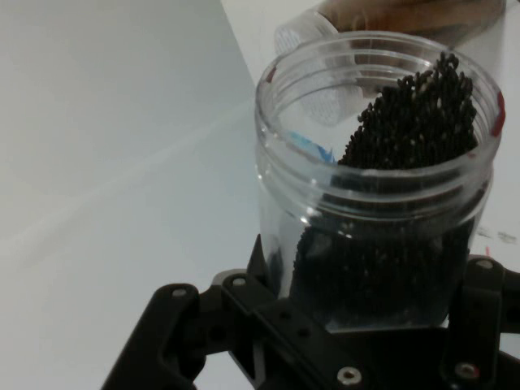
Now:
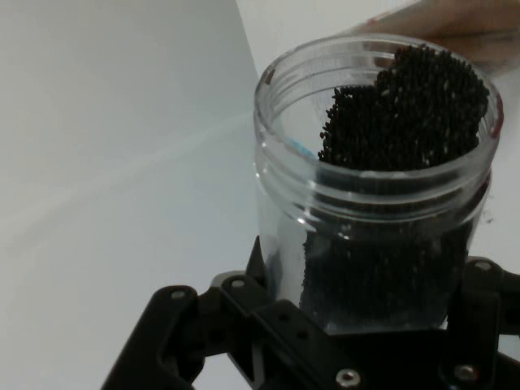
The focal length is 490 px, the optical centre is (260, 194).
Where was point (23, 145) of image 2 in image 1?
[25, 163]
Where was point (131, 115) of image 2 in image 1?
[128, 122]
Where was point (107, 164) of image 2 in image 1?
[110, 173]
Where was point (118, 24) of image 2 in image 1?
[104, 33]
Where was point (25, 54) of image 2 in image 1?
[16, 73]
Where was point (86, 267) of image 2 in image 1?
[100, 277]
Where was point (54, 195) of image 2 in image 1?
[60, 209]
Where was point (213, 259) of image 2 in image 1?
[223, 256]
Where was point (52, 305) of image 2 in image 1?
[70, 317]
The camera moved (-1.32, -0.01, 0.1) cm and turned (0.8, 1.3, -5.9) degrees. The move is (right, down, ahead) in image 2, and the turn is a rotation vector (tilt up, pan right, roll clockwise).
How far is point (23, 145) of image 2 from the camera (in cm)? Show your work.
In image 1: (25, 163)
Lens distortion: small
With the camera's turn undone = (25, 163) rotated by (-0.8, -1.3, 5.9) degrees = (16, 145)
Shift in x = 16 - 23 = -7 px, too small to triangulate
Estimated depth ≈ 78.5 cm
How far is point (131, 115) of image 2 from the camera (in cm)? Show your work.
In image 1: (128, 122)
Lens distortion: small
With the camera's turn undone = (128, 122) rotated by (-0.8, -1.3, 5.9) degrees = (124, 115)
Shift in x = 124 - 131 = -7 px, too small to triangulate
Estimated depth ≈ 89.2 cm
